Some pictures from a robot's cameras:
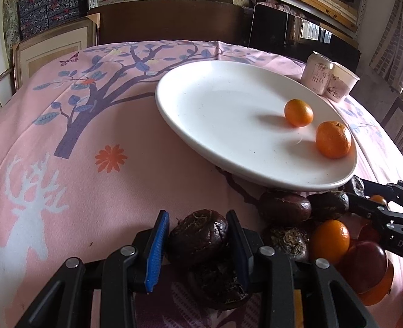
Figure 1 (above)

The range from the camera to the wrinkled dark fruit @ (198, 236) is 9.6 centimetres.
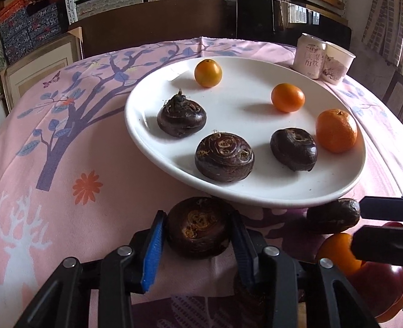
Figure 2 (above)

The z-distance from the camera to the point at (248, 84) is 25.0 centimetres.
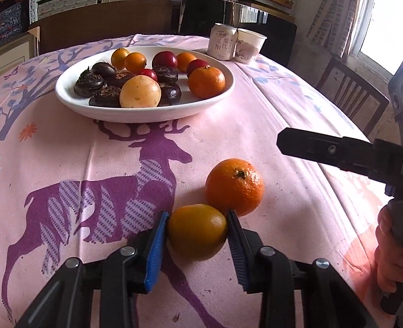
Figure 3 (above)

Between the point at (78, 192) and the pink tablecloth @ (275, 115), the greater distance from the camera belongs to the pink tablecloth @ (275, 115).
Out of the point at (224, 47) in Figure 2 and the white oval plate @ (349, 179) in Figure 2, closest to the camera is the white oval plate @ (349, 179) in Figure 2.
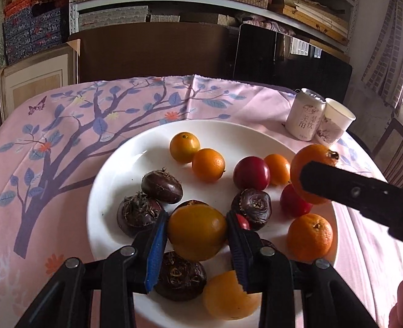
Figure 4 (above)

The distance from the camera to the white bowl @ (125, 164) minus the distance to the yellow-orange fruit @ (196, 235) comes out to 9.9 centimetres.
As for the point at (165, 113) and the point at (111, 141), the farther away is the point at (165, 113).
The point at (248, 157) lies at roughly 19.8 centimetres from the camera.
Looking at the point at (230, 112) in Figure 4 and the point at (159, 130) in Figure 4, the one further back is the point at (230, 112) in Figure 4.
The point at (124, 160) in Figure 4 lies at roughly 19.4 centimetres from the camera.
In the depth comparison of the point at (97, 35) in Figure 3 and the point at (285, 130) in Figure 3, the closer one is the point at (285, 130) in Figure 3.
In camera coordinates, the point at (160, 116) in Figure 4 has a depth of 31.2 centimetres.
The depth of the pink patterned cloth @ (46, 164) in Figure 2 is 15.6 centimetres.
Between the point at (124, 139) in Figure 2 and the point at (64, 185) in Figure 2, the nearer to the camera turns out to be the point at (64, 185) in Figure 2.
